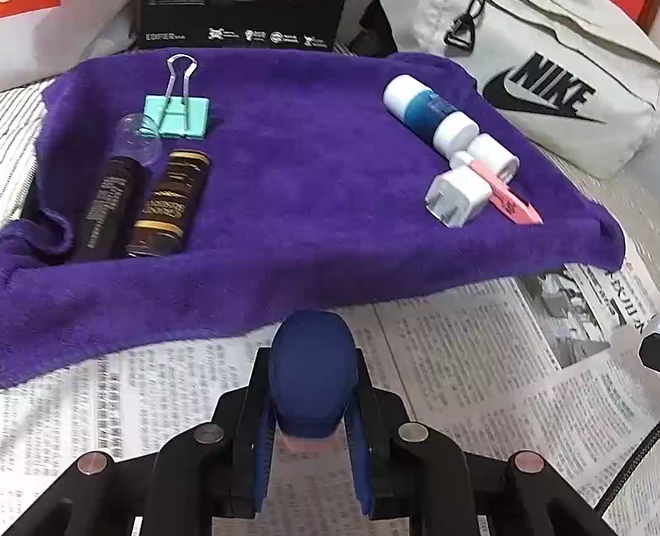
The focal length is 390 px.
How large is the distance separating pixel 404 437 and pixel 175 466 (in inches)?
1.89

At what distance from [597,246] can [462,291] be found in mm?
129

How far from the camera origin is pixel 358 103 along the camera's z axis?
296 millimetres

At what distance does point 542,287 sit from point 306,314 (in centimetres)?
18.0

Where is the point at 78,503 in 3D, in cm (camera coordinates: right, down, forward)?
(-4.5, 4.4, 4.9)

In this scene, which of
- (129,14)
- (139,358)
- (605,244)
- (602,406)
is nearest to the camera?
(139,358)

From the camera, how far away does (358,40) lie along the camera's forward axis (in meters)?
0.404

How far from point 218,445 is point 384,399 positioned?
0.136ft

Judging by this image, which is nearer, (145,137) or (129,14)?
(145,137)

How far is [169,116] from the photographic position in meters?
0.212

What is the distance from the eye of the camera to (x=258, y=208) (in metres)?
0.192

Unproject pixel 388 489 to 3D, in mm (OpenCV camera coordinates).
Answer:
(12, 44, 67)

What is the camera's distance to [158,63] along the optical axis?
0.229 meters

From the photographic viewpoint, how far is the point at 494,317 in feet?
0.624

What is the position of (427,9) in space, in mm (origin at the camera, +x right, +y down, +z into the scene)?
(99, -252, 305)

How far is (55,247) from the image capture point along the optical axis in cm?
12.6

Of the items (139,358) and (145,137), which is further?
(145,137)

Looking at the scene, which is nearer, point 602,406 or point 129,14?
point 602,406

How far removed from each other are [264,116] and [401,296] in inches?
6.43

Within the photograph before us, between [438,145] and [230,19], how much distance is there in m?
0.243

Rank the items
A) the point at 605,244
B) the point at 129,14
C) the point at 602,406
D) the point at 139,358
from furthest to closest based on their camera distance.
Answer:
the point at 129,14
the point at 605,244
the point at 602,406
the point at 139,358

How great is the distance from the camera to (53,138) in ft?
0.493

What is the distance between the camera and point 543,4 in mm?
278
